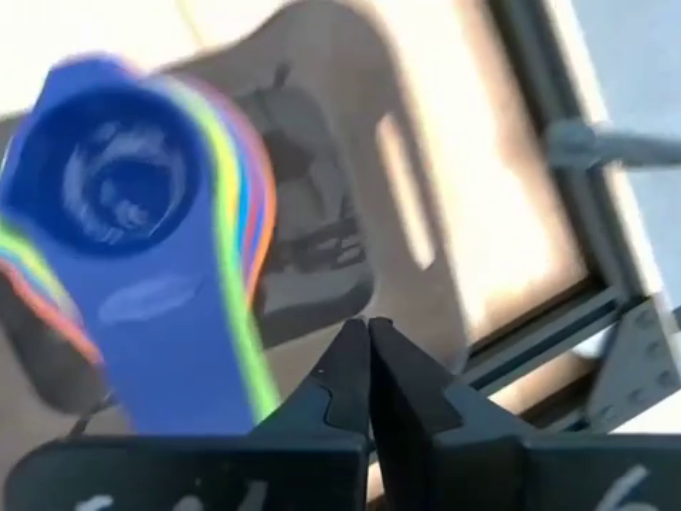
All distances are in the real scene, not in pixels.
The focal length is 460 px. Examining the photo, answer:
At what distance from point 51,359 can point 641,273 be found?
1.004 ft

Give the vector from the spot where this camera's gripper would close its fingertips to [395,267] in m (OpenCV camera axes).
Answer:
(0.021, -0.014, 0.131)

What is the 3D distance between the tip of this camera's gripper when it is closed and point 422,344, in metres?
0.149

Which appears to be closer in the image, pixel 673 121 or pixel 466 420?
pixel 466 420

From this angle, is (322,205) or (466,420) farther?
(322,205)

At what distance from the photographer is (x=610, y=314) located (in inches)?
9.97

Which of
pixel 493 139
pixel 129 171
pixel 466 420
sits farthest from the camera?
pixel 493 139

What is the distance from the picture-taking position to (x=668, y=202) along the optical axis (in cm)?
125.1

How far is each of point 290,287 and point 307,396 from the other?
164mm

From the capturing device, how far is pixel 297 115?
0.712 feet

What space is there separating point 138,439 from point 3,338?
0.222 m

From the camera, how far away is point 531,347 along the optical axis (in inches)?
9.70

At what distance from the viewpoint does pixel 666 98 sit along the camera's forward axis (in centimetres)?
118.1

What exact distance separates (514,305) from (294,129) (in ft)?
0.501

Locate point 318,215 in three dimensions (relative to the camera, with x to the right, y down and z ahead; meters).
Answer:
(-0.011, -0.020, 0.227)

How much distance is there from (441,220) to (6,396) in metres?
0.229

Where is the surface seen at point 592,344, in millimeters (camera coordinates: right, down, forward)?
(137, 48, 254)

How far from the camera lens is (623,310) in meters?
0.254

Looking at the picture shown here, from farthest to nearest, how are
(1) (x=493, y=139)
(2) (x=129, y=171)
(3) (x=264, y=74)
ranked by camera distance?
(1) (x=493, y=139) > (3) (x=264, y=74) > (2) (x=129, y=171)

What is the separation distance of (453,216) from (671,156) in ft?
0.342

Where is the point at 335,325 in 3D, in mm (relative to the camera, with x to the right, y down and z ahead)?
(-3, 36, 239)

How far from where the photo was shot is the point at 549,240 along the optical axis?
257 millimetres

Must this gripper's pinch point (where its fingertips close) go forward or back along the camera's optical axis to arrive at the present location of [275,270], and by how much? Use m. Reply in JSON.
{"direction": "forward", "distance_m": 0.118}

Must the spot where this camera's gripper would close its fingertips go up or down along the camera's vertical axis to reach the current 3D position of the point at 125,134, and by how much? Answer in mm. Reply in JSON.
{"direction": "up", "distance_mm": 56}

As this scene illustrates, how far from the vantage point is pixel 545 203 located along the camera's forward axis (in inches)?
9.92

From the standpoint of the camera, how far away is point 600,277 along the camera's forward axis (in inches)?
10.11
